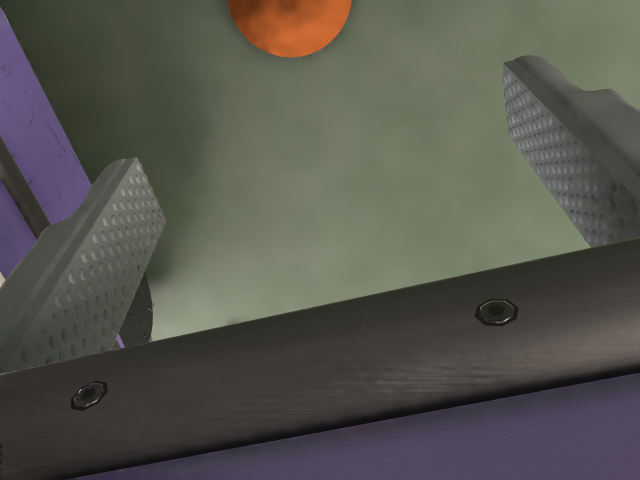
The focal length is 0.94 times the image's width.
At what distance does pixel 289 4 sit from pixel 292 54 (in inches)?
1.25

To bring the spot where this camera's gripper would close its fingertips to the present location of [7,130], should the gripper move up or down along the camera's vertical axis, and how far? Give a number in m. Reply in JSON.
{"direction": "up", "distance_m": 0.031}

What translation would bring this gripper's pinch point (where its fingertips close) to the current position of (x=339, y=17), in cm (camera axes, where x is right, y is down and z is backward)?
(1.2, -11.6, -20.6)

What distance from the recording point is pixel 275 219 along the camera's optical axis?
47.7cm

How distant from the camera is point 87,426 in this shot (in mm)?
70

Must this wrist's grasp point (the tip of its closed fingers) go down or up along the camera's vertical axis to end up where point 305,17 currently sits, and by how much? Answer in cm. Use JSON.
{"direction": "up", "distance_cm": 11.6}

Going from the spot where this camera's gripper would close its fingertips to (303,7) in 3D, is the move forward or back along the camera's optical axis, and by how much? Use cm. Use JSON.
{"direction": "forward", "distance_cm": 20.3}

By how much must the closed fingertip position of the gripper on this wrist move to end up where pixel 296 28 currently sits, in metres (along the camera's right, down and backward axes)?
(-0.016, -0.110, -0.210)

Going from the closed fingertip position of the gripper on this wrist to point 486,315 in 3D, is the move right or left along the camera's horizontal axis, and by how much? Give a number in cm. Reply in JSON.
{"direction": "right", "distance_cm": 1.8}

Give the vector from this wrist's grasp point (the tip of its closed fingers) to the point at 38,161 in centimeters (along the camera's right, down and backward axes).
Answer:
(-16.3, -1.7, -16.4)

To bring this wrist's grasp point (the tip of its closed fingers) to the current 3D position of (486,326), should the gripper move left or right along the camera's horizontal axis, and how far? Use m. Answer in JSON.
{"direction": "right", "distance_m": 0.018}

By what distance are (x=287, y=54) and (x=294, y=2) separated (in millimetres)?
33

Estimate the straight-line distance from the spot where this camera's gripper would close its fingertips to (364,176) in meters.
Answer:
0.278

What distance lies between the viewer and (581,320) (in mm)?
64

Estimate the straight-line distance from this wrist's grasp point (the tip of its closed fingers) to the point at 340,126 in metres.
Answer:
0.260

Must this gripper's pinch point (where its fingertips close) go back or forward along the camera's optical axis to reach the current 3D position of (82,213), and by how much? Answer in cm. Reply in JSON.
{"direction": "back", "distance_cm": 3.0}

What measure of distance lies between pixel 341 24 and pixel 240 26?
0.066 metres

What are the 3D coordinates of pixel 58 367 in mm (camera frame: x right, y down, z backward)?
(-35, 17, -82)

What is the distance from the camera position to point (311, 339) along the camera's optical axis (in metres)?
0.073

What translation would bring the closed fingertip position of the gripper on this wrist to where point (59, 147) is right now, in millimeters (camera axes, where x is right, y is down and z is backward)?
(-163, -29, -190)
